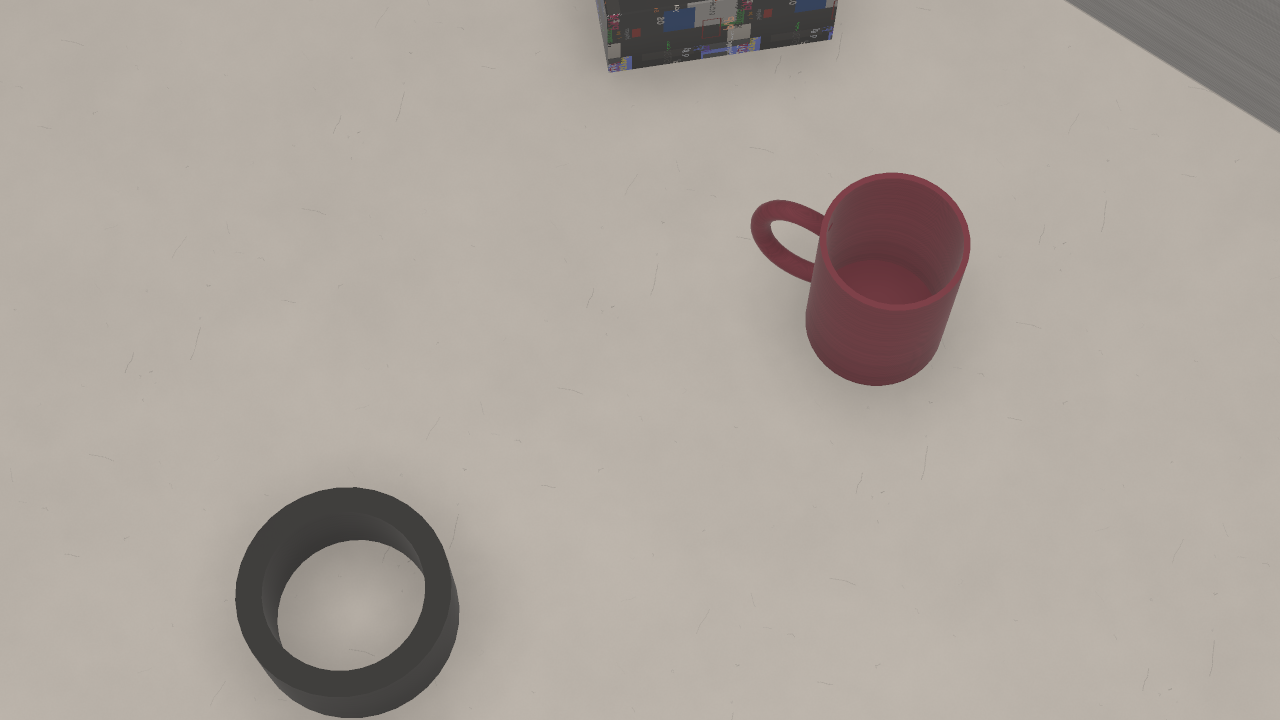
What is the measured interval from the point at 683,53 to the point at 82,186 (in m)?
0.322

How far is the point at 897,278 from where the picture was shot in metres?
1.144

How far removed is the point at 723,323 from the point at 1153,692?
278 mm

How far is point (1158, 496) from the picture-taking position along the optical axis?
1.107 m

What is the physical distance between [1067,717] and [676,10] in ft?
1.314

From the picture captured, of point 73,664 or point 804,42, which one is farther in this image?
point 804,42

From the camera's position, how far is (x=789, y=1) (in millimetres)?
1149

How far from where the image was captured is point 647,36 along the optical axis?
1.159 meters

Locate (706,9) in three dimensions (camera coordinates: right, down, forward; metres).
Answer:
(0.034, -0.179, 1.143)

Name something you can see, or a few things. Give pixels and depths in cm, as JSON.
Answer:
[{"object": "mug", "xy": [882, 262], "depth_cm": 114.7}]

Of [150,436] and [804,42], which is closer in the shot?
[150,436]

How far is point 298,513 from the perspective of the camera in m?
1.055

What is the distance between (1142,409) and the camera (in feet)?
3.685

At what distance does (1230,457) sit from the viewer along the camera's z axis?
43.86 inches

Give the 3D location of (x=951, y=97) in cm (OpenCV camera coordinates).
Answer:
(16.5, -13.9, 118.4)

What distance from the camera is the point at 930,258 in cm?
111.4

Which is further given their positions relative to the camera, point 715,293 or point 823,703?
point 715,293

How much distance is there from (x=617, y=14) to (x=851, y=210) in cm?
16.3
